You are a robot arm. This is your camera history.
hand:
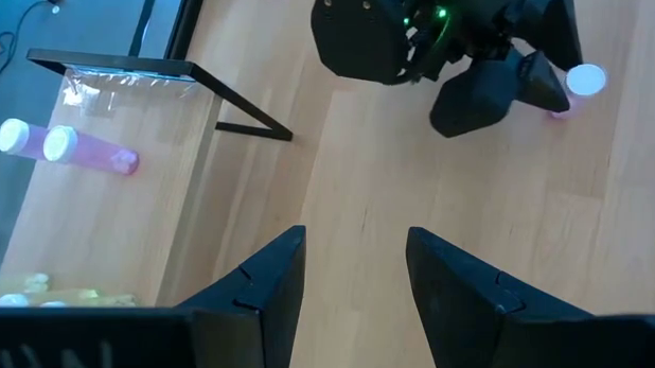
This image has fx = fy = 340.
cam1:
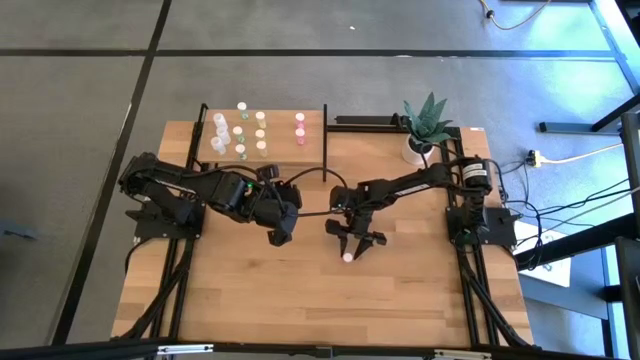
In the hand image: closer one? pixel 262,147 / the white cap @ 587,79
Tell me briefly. The white cap @ 587,79, I think.
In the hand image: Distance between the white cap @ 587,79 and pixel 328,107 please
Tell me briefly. Close to 249 mm.
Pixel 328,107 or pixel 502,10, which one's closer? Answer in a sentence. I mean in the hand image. Pixel 502,10 is the nearer one.
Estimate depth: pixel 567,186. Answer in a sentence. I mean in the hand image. The depth is 315 mm.
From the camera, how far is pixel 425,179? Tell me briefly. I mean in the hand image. Close to 358 mm.
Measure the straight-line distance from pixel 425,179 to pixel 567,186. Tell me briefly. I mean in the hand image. 127 mm or so.
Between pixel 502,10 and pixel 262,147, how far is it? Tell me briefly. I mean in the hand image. Straight line: 291 mm.
